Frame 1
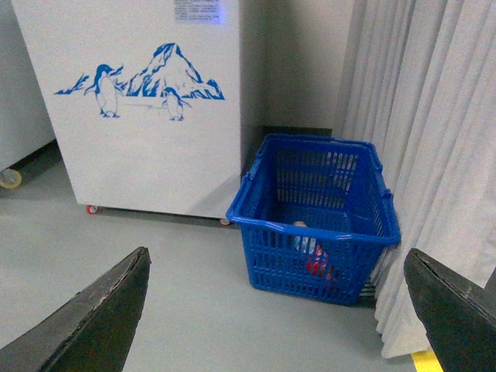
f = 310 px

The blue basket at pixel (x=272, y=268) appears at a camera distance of 72.3cm.
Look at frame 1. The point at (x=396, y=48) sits 68.2cm from the camera.
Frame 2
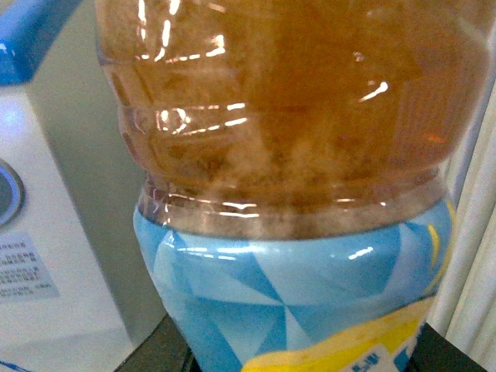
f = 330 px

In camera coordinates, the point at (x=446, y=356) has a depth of 6.3cm.
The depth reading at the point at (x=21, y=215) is 21.8cm.
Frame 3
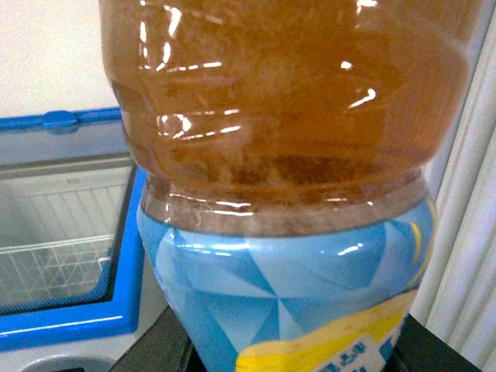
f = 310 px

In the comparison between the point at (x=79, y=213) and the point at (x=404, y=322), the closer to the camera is the point at (x=404, y=322).
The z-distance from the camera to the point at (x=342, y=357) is 5.8cm.
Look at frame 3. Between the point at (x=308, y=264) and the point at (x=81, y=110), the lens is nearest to the point at (x=308, y=264).
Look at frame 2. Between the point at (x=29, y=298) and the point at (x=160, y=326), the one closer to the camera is the point at (x=160, y=326).
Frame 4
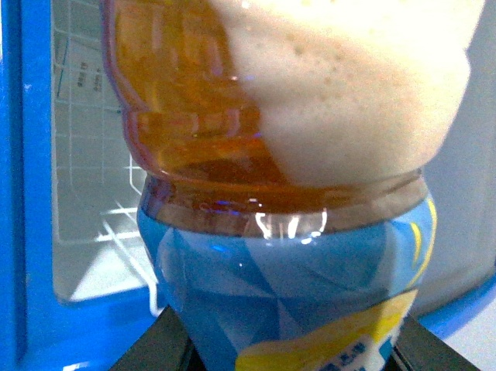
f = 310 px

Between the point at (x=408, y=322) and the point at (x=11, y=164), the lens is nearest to the point at (x=408, y=322).
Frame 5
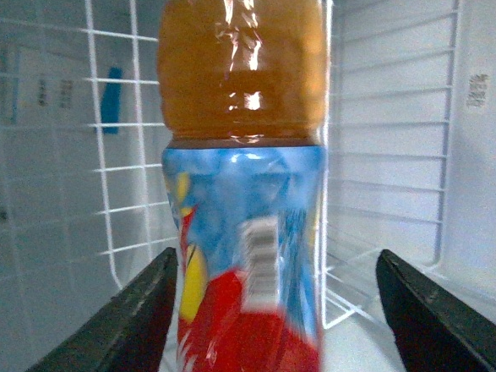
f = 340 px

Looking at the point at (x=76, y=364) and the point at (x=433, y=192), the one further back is the point at (x=433, y=192).
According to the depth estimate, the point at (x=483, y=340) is 6.5cm from the camera.
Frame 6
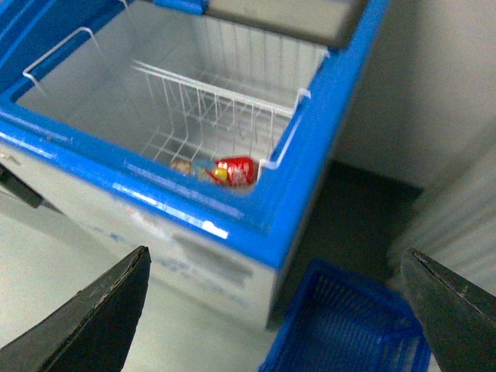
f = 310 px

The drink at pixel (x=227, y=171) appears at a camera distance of 59.2cm.
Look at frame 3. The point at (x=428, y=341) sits 6.4cm from the camera.
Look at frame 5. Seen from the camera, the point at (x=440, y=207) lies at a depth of 34.1cm.
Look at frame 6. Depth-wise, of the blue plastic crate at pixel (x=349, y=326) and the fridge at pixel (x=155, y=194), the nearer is the fridge.
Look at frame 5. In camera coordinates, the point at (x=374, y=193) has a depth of 39.8cm.
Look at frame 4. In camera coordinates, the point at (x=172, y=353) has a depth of 6.0cm.
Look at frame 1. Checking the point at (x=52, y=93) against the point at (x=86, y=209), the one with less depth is the point at (x=52, y=93).
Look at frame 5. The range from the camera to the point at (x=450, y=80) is 32.0cm.
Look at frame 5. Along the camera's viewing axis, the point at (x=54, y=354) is 6.3cm out.
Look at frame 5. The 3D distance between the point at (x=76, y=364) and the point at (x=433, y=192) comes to 36.2cm.
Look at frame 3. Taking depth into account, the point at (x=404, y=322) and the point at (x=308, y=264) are 2.8cm apart.
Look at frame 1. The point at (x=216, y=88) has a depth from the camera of 73.4cm.
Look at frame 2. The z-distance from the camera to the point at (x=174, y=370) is 6.0cm.
